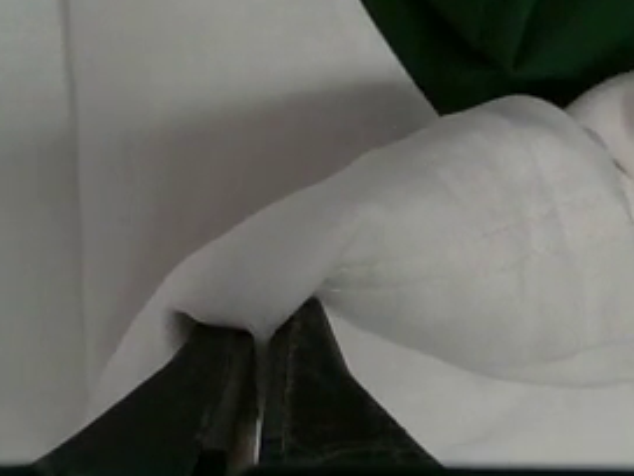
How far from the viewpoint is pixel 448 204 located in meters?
0.164

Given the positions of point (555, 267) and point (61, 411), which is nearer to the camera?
point (555, 267)

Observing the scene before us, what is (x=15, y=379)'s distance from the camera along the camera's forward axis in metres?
0.242

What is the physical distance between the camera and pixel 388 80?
23.7 cm

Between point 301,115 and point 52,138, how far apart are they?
0.204ft

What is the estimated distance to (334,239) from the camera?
0.151m

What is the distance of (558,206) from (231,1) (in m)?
0.092

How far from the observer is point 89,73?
21.5 centimetres

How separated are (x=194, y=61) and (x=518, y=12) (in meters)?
0.078

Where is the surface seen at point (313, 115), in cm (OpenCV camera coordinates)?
(-0.1, -3.1, 23.5)

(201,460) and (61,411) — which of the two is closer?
(201,460)

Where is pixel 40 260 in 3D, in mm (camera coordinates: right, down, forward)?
(-70, 6, 231)

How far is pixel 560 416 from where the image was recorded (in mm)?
265

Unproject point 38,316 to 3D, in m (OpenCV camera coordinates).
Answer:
(-0.072, 0.020, 0.237)

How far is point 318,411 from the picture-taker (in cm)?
9.4

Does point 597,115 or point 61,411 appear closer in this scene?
point 597,115

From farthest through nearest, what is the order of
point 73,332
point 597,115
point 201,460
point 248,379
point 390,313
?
point 73,332, point 597,115, point 390,313, point 248,379, point 201,460

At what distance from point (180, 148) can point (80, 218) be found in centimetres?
3.1

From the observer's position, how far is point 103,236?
0.763 ft

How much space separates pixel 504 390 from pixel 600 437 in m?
0.047

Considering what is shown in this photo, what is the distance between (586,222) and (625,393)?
0.106 metres

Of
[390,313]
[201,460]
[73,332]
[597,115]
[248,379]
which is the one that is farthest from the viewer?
[73,332]

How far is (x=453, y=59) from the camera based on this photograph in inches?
8.94
